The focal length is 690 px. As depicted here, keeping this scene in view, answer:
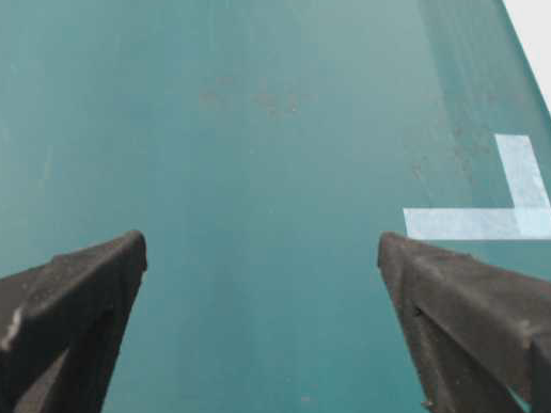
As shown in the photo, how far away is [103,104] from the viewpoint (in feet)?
1.146

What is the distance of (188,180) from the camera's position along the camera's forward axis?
0.324 metres

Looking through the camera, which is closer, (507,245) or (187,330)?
(187,330)

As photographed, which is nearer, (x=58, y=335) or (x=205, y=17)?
(x=58, y=335)

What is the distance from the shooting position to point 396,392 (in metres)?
0.270

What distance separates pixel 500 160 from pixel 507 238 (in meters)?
0.049

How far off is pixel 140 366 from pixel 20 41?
205mm

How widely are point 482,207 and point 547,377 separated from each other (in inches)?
10.18

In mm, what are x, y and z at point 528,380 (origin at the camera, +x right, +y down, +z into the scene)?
(32, 22, 89)

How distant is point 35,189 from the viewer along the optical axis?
1.021 feet

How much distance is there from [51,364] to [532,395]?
6.7 cm

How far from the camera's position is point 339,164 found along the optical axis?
1.118ft

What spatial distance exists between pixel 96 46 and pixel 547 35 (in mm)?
260

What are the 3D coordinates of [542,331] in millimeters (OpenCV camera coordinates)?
(34, 16, 91)

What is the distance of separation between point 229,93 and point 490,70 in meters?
0.150

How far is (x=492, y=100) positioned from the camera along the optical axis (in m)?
0.381

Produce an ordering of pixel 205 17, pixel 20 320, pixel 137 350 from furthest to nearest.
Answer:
pixel 205 17
pixel 137 350
pixel 20 320

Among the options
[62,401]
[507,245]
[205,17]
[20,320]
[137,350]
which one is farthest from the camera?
[205,17]

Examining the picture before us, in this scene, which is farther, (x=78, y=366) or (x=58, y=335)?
(x=78, y=366)

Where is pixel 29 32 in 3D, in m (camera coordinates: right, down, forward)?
(-0.135, -0.095, 0.377)

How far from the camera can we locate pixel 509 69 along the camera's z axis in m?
0.399

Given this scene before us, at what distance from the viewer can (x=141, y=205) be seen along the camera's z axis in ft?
1.024

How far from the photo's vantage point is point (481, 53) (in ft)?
1.330
